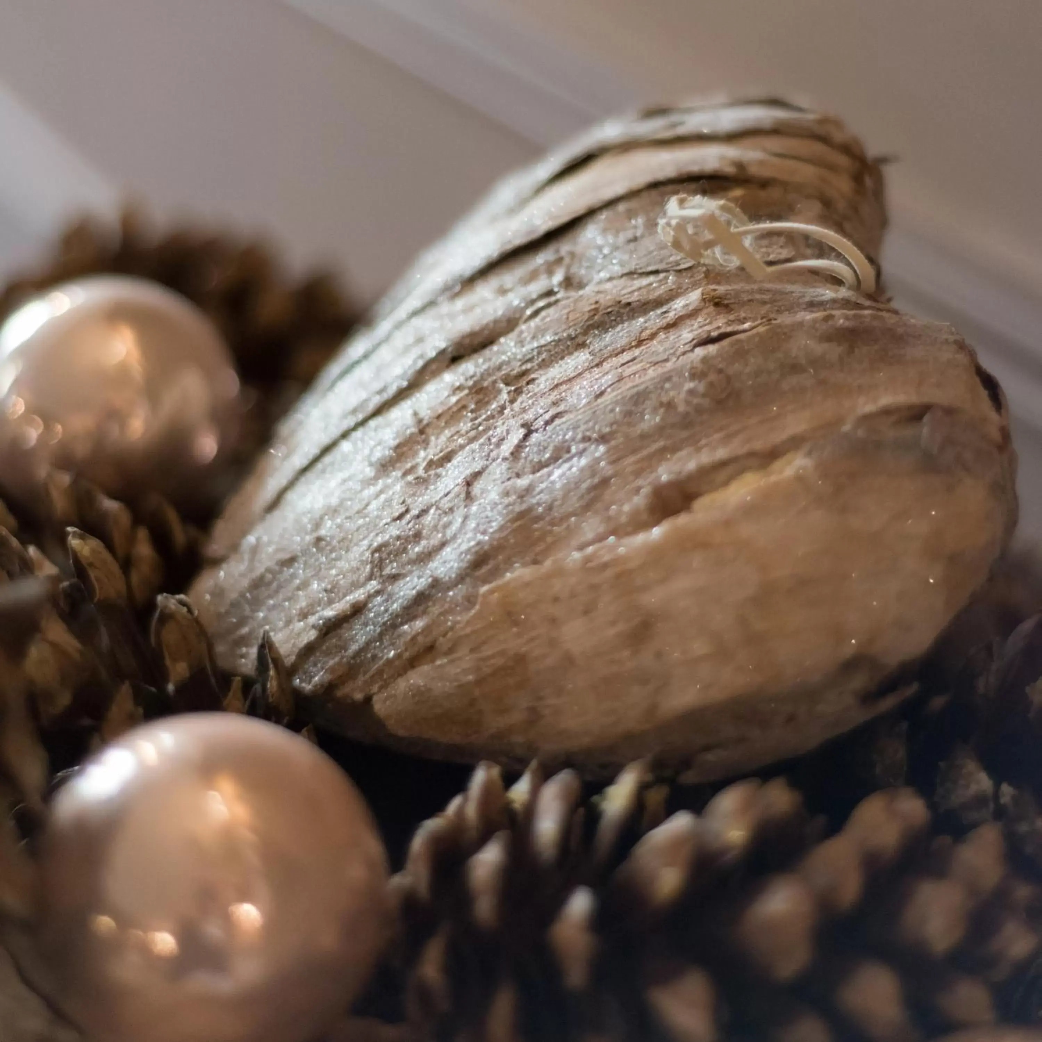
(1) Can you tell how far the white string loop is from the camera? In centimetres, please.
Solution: Roughly 15.1 centimeters.
